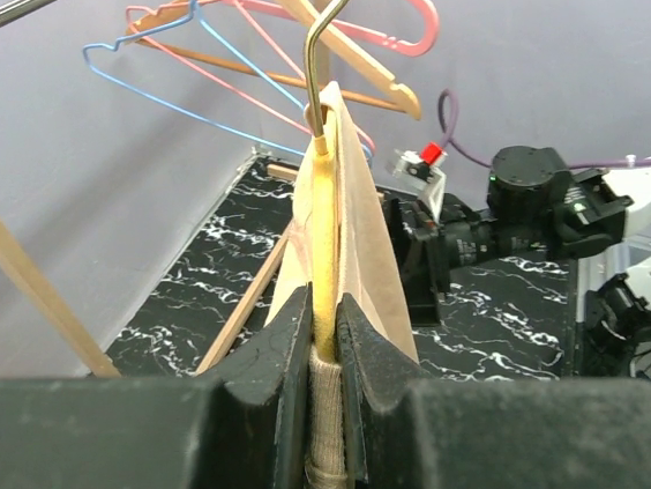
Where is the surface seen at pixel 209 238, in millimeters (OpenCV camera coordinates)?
(-232, -12, 909)

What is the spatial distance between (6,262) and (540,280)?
31.81 inches

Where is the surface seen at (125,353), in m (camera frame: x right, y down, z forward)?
(-0.329, 0.178, 0.742)

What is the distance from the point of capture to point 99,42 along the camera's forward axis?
628mm

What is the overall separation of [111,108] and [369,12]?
1.509ft

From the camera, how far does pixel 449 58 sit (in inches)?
31.06

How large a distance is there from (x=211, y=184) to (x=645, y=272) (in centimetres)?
79.1

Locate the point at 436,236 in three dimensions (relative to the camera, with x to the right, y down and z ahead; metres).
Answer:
(0.105, -0.008, 0.426)

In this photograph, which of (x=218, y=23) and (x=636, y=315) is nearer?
(x=636, y=315)

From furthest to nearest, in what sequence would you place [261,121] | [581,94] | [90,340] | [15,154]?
[261,121], [581,94], [15,154], [90,340]

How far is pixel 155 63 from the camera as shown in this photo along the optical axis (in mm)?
737

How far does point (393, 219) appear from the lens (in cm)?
51.9

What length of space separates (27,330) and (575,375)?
2.664 ft

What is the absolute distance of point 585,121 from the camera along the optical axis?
0.777 metres

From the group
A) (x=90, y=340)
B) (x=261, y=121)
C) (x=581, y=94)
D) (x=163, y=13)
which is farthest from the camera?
(x=261, y=121)

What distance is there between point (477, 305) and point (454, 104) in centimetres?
36.8

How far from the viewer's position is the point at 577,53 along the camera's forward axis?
704mm

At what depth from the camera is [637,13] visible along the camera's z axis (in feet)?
2.083

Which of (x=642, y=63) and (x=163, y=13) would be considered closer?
(x=163, y=13)

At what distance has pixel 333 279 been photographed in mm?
126

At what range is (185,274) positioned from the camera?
33.46 inches

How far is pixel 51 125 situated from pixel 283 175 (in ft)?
1.657

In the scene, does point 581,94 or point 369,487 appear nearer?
point 369,487
